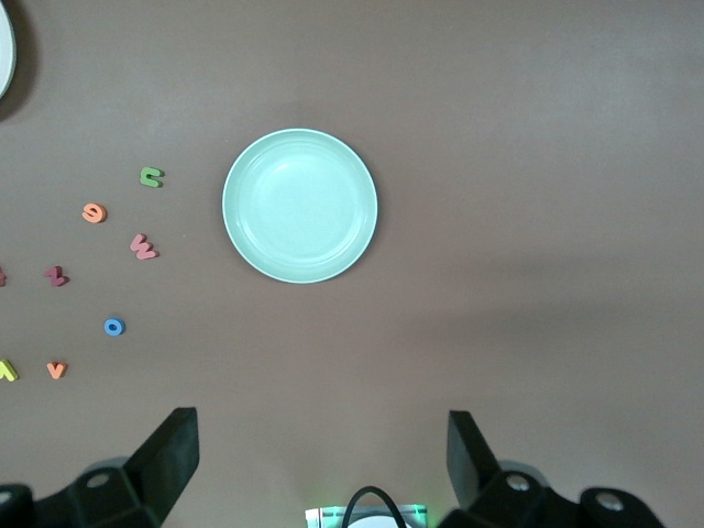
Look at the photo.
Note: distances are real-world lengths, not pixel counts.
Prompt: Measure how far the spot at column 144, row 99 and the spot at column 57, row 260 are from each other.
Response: Estimated: 0.255 metres.

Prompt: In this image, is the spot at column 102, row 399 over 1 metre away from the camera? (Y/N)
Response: N

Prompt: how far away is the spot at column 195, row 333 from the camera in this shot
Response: About 0.614 metres.

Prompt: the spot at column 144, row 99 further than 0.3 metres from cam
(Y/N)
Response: Y

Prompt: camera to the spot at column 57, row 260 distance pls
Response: It's roughly 0.586 metres from the lens.

